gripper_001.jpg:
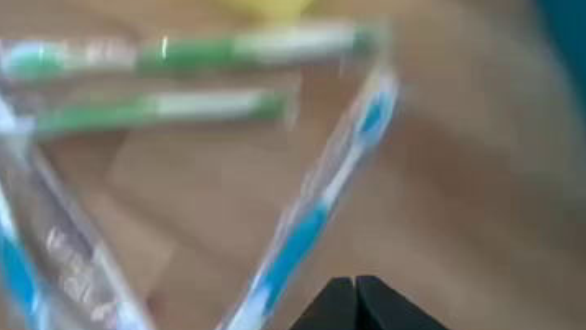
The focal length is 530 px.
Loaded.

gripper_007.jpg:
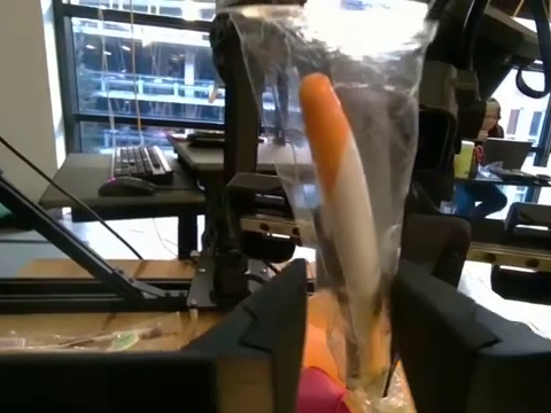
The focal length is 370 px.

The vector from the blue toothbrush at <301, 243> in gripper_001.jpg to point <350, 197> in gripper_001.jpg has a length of 3.3 cm.
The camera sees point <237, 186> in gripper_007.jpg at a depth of 20.9 cm.
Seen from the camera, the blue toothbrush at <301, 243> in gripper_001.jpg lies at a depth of 25.8 cm.
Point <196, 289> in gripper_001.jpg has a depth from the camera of 26.1 cm.
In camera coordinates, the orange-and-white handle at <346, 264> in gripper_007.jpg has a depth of 9.3 cm.
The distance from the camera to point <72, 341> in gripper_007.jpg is 49.2 cm.
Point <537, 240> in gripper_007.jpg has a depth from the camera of 17.4 cm.
